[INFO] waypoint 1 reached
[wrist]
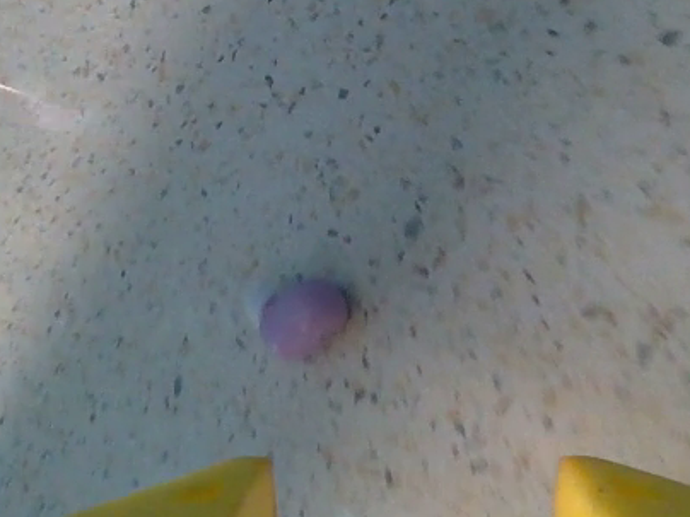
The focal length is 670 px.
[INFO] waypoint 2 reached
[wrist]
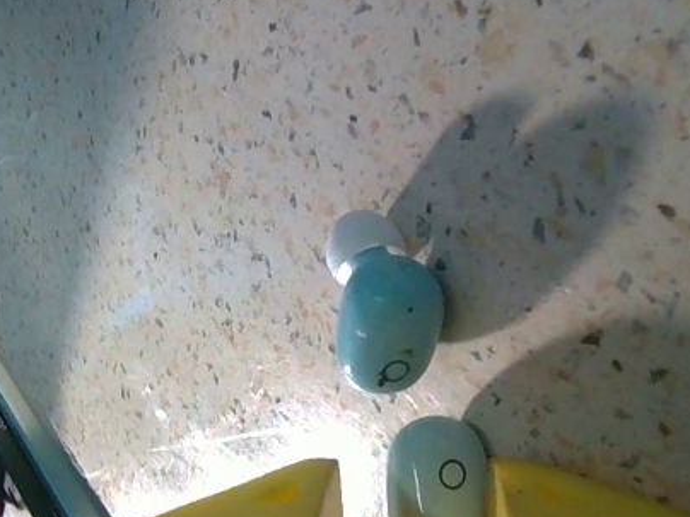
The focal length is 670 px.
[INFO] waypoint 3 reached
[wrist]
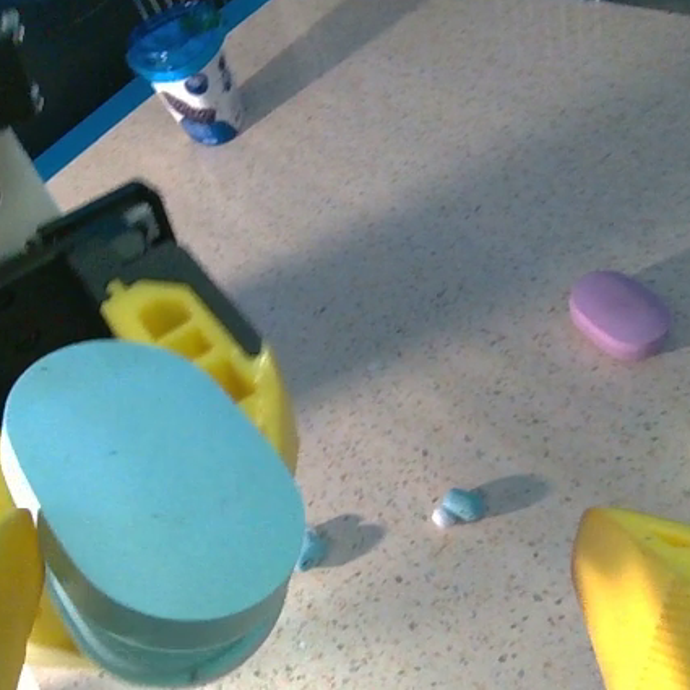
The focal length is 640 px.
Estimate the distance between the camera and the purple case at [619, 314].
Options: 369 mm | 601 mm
369 mm
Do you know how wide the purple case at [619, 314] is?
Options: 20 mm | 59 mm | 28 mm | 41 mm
59 mm
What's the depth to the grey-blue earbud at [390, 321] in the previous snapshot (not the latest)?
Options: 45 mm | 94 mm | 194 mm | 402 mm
94 mm
